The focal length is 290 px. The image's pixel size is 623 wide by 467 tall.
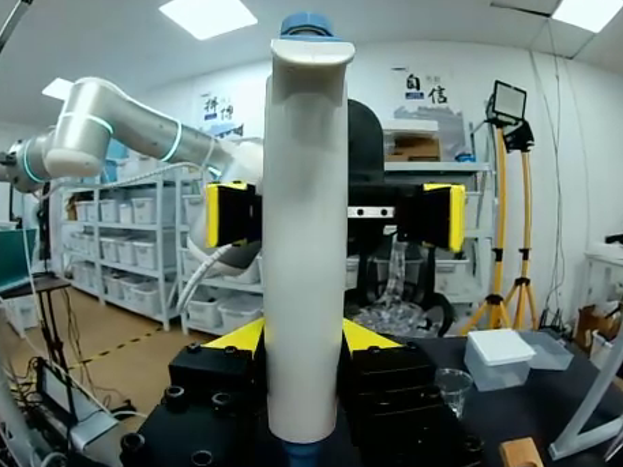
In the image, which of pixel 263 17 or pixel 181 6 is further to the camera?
pixel 263 17

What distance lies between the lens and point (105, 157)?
1.379 feet

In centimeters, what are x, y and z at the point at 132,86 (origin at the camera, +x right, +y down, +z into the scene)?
(-223.1, -181.1, 273.8)

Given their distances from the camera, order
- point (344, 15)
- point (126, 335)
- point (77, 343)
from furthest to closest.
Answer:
point (126, 335) > point (344, 15) > point (77, 343)

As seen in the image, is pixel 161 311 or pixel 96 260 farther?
pixel 96 260

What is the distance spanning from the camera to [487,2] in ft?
4.256

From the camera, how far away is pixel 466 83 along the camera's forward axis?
6.404 ft

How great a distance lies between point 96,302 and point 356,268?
9.904 feet

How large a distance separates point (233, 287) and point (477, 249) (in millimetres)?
1840

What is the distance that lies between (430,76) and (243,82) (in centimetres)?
178.0

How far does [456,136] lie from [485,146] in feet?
0.872

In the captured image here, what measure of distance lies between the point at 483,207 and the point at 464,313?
0.773m

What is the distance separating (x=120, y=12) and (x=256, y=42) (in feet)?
4.275

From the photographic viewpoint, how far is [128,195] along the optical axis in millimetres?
2741

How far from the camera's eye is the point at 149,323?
7.731ft

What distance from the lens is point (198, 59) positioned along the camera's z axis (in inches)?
93.43

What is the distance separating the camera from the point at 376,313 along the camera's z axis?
148.8 centimetres

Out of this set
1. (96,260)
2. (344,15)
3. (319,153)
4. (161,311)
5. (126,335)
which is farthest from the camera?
(96,260)

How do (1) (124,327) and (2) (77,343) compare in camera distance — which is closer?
(2) (77,343)

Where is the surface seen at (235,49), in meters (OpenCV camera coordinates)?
(-0.725, -1.751, 2.275)

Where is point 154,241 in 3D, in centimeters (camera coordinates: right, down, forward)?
(-146.0, 9.2, 240.7)

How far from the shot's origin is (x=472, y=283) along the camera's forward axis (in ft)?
5.865

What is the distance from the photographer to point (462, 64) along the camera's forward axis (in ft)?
6.377
